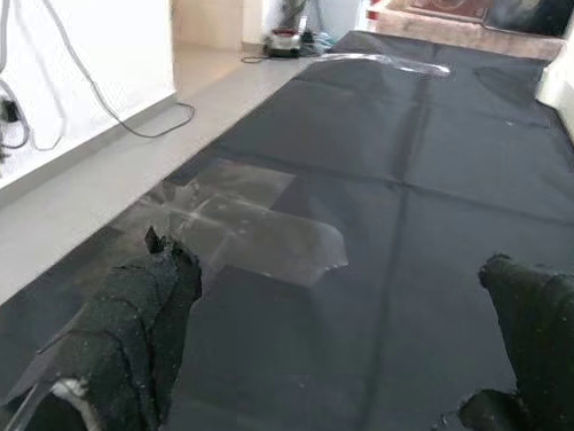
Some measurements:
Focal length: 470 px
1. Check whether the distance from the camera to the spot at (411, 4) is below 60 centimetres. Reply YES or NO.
NO.
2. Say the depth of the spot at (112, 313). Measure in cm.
About 7.1 centimetres.
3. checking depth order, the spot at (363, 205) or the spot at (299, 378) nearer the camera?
The spot at (299, 378).
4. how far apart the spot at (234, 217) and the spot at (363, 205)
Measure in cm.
About 8.1 centimetres.
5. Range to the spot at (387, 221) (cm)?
About 27.5 centimetres.
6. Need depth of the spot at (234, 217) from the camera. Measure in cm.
About 26.7 centimetres.
